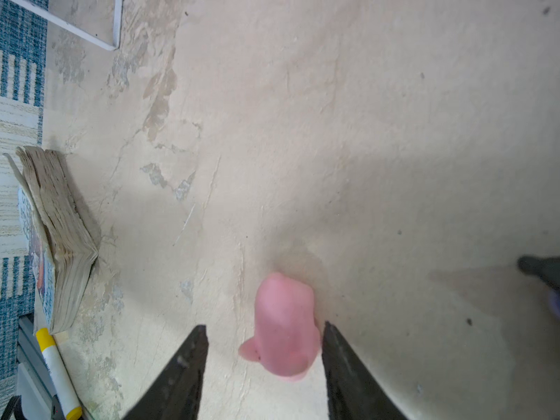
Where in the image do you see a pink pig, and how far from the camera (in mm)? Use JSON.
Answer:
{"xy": [283, 327], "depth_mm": 108}

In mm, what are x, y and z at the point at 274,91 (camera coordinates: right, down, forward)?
(-4, -64, 137)

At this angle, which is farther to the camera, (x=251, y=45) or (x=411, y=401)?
(x=251, y=45)

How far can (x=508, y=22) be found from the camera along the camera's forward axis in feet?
0.29

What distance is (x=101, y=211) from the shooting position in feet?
0.81

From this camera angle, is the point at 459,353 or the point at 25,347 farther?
the point at 25,347

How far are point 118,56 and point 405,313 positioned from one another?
0.31m

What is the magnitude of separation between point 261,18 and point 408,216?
0.441 ft

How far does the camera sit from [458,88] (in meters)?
0.10

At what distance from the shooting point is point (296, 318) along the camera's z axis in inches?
4.31

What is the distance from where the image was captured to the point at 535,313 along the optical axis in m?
0.09

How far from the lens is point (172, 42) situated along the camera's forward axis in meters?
0.18

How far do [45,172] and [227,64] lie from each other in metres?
0.30

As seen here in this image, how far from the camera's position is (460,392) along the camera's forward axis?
0.313ft

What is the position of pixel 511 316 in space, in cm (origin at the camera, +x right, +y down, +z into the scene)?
(8.0, 3.5, 8.8)

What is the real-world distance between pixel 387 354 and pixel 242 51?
6.85 inches

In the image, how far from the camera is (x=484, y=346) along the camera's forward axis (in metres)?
0.09

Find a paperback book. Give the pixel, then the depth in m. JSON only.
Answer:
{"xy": [56, 233], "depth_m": 0.233}
